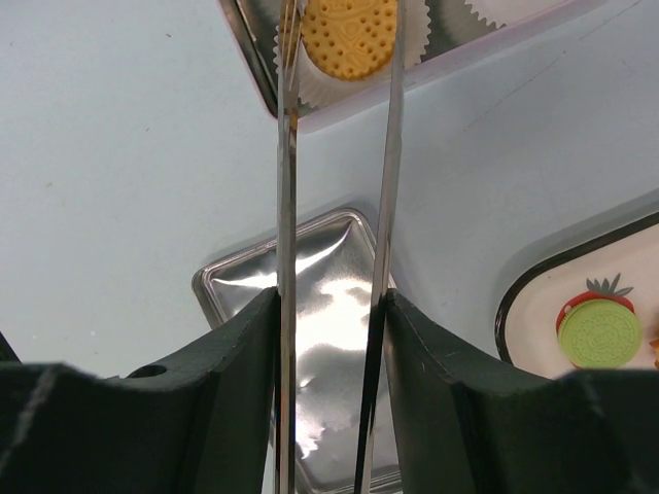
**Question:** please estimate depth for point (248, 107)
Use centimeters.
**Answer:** About 23.8 cm from the camera.

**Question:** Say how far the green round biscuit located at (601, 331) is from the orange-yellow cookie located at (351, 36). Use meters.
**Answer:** I get 0.219 m.

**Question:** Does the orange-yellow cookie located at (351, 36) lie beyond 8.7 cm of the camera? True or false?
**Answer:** True

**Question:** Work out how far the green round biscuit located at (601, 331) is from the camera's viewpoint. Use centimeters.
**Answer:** Depth: 23.8 cm.

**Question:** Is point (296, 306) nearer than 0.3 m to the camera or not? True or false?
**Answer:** True

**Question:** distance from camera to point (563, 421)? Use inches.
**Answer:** Its depth is about 1.5 in.

